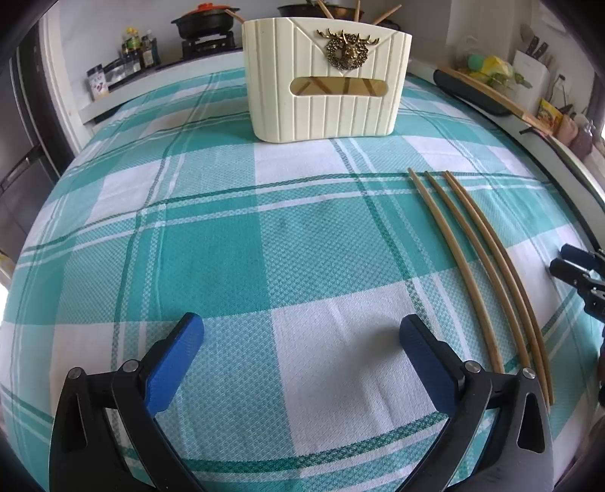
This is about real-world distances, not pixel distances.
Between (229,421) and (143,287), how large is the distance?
0.307 ft

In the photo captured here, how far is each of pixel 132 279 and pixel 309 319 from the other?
0.377 feet

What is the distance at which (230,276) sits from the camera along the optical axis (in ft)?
0.417

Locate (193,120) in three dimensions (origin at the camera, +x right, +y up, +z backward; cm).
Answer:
(-14.8, 18.2, -26.4)

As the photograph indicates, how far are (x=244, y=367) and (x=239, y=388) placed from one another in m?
0.011

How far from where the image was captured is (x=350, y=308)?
0.117 m

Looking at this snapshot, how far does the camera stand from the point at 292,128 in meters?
0.200

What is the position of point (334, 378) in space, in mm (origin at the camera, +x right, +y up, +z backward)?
(16, -59, -96)

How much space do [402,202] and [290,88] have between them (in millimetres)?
135

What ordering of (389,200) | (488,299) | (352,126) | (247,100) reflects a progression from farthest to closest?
1. (247,100)
2. (352,126)
3. (389,200)
4. (488,299)

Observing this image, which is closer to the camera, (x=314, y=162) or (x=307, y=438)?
(x=307, y=438)

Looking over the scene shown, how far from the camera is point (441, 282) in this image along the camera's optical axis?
0.124 metres

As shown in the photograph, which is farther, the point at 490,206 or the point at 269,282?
the point at 490,206

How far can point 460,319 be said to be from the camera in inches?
4.29

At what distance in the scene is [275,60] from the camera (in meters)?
0.143

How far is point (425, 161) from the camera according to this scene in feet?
0.671

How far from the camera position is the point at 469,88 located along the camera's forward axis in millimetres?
349

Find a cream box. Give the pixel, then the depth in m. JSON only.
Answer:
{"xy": [325, 81], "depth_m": 0.167}
